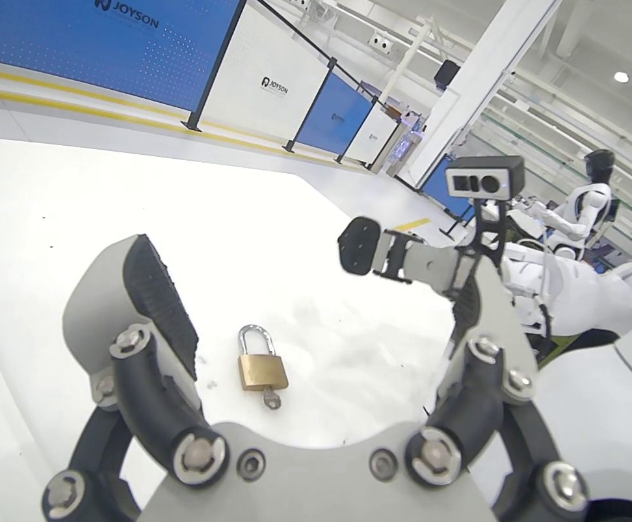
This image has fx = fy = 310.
### Estimate the distance from the camera to the padlock seen at [263, 368]. Measure in metres.
0.32 m

### Tell me the distance from the camera to the key seen at [269, 399]. Measure in metres.
0.30 m

### Camera distance of point [624, 343] (metres)?
0.27 m

### How far is point [367, 316] from where the picture was taken (metres)?
0.52 m

### Depth estimate for point [553, 62], please. Measure in metres.
5.39 m

### Estimate how far point [624, 343] lies from point [367, 316] in the physical scene. Measure in metres.
0.32 m

